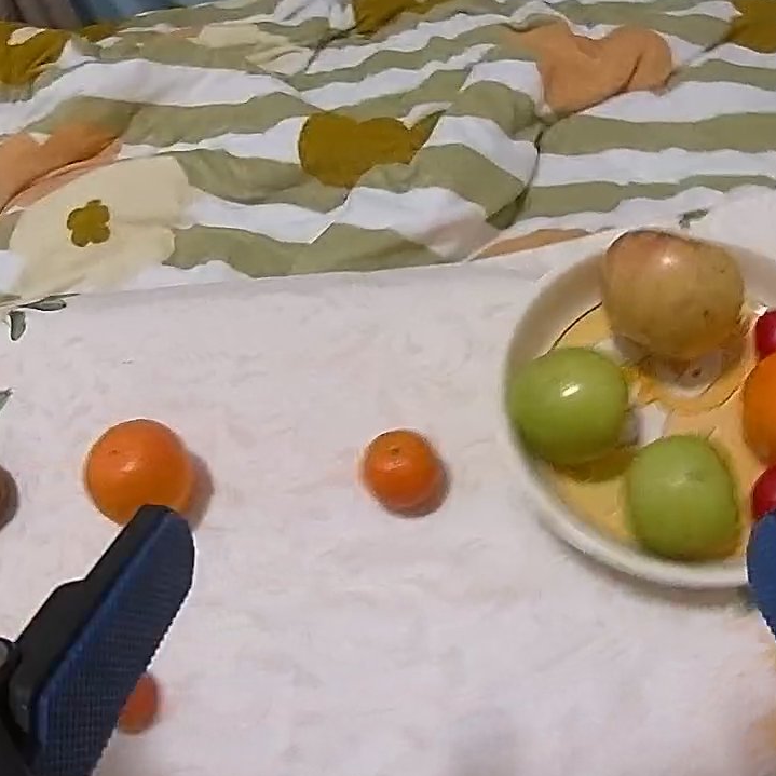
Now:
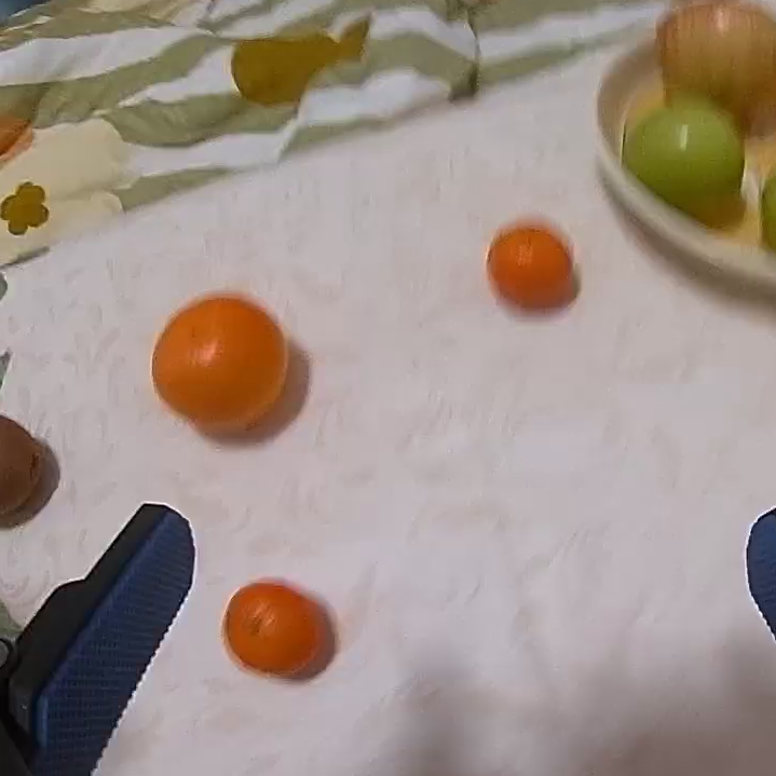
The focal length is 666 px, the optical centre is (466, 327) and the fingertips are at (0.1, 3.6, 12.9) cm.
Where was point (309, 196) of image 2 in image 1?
[264, 337]
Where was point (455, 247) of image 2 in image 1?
[357, 427]
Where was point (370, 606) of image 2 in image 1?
[182, 705]
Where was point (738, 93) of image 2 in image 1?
[663, 340]
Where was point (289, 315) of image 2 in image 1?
[210, 447]
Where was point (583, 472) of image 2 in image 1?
[376, 662]
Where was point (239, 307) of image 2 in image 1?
[162, 434]
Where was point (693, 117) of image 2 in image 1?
[585, 376]
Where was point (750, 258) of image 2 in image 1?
[586, 533]
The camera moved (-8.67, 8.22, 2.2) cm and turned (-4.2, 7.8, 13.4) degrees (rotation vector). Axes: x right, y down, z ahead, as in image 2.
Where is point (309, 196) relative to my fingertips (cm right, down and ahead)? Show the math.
In image 1: (264, 337)
Lens distortion: small
Without the rotation = (264, 337) rotated by (4.2, -7.8, -13.4) degrees = (164, 348)
Disparity in y = 348 − 196 = 152 px
Pixels from centre = 348 − 327 = 21 px
Depth = (focal length × move down − pixels from centre × move ahead) / disparity = (666 × 8.22 − 21 × 2.2) / 152 = (5474.52 − 46.2) / 152 = 5428.32 / 152 = 35.7 cm
Right of the camera ≈ -8.7 cm
Down from the camera ≈ -7.3 cm
From the fingertips = (right, down, depth) − fingertips = (-8.7, -7.3, 35.7) − (0.1, 3.6, 12.9) = (-8.8, -10.9, 22.8) cm
Between the fingers? no
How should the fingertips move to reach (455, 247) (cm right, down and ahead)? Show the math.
In image 1: (357, 427)
Lens distortion: small
Without the rotation = (357, 427) rotated by (4.2, -7.8, -13.4) degrees = (285, 414)
Disparity in x = 285 − 455 = -170 px
Pixels from centre = 285 − 466 = -181 px
Depth = (focal length × move right − pixels from centre × move ahead) / disparity = (666 × (-8.67) − (-181) × 2.2) / (-170) = (-5774.22 − (-398.2)) / (-170) = -5376.02 / (-170) = 31.6 cm
Right of the camera = (x − centre x) × depth / focal length = (455 − 466) × 31.6 / 666 = -0.5 cm
Down from the camera = (y − centre y) × depth / focal length = (247 − 327) × 31.6 / 666 = -3.8 cm
From the fingertips = (right, down, depth) − fingertips = (-0.5, -3.8, 31.6) − (0.1, 3.6, 12.9) = (-0.6, -7.4, 18.7) cm
Between the fingers? no
